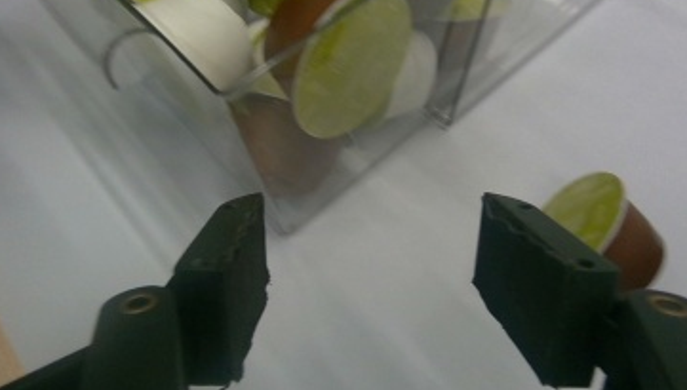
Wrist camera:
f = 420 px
Relative to the camera, is the box at pixel 333,77 nearer than the spot at 413,282?
[1] No
[2] Yes
2

Please estimate how far the box at pixel 333,77 lies from the loose capsule at pixel 604,221.
[1] 31.3 cm
[2] 15.0 cm
[3] 10.4 cm
[4] 21.7 cm
3

Less than 9.1 cm between the lens and the loose capsule at pixel 604,221?
[1] No
[2] Yes
1

What's the straight distance from the spot at 373,40 over to the spot at 358,333?
[1] 11.0 cm
[2] 5.5 cm
[3] 22.0 cm
[4] 43.9 cm
1

